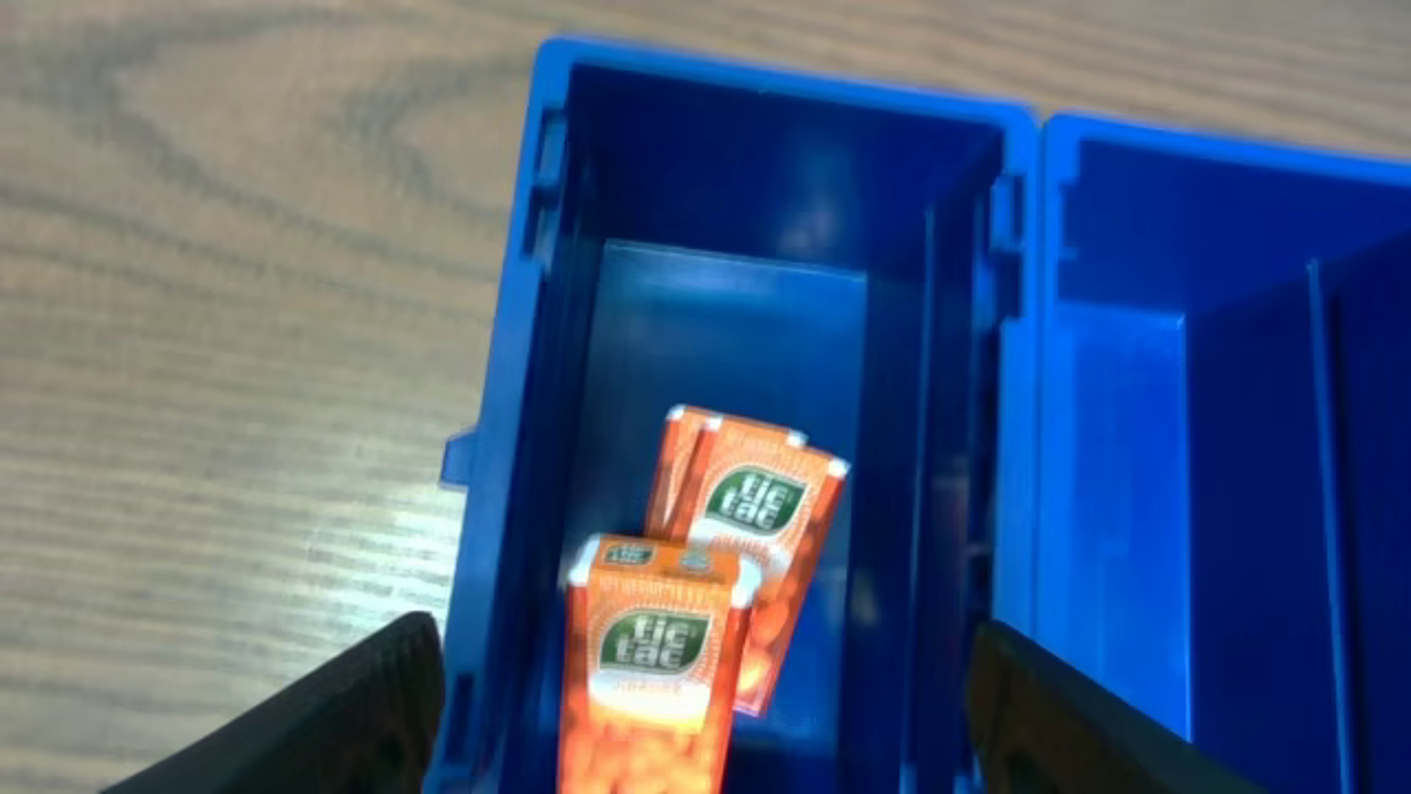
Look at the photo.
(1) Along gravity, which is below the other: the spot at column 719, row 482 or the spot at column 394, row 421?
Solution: The spot at column 394, row 421
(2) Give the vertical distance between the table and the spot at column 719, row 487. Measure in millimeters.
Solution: 38 millimeters
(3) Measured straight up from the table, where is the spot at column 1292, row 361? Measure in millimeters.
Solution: 42 millimeters
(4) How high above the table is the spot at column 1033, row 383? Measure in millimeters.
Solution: 83 millimeters
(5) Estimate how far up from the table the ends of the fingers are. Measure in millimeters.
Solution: 106 millimeters
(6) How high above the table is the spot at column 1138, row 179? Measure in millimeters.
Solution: 70 millimeters
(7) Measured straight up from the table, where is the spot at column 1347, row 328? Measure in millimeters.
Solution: 56 millimeters
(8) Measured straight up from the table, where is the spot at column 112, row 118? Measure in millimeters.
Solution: 0 millimeters
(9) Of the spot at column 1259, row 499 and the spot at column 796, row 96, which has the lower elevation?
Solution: The spot at column 1259, row 499
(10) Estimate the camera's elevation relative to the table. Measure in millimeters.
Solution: 207 millimeters
